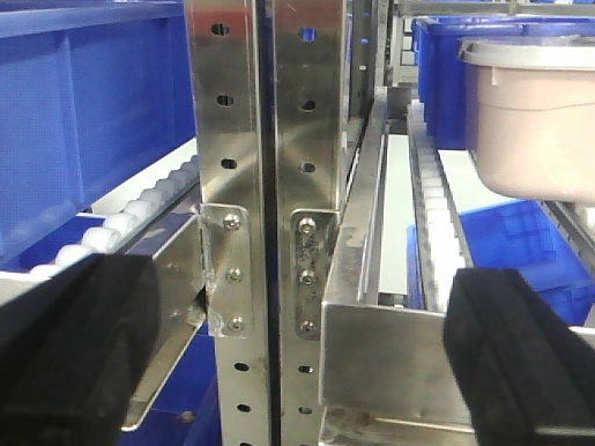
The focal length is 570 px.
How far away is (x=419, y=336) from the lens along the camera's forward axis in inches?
12.51

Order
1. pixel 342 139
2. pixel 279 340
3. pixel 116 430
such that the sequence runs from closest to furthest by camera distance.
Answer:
pixel 116 430
pixel 342 139
pixel 279 340

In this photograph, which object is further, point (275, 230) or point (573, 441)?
point (275, 230)

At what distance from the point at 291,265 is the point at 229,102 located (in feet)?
0.47

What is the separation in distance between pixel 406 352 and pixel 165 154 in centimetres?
41.4

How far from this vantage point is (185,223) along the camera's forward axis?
16.35 inches

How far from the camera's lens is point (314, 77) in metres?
0.37

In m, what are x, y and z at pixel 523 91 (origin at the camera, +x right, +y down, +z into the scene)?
(0.208, -0.121, 0.520)

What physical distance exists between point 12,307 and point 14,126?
1.156ft

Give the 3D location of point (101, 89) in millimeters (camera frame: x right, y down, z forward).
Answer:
(-171, -116, 489)

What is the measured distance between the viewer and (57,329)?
0.287ft

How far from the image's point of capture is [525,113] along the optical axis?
530mm

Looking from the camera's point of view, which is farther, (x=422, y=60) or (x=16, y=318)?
(x=422, y=60)

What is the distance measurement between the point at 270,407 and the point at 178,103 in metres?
0.35

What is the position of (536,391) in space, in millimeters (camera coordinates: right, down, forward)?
(32, 23, 80)

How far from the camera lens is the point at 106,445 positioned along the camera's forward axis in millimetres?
92

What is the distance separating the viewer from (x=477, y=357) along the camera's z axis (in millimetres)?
97

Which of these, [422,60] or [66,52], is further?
[422,60]

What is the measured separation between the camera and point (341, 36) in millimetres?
354

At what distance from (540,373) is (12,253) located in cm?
40.8

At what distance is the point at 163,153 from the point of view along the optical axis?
640 millimetres

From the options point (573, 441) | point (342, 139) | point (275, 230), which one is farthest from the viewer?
point (275, 230)

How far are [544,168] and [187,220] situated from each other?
1.150ft
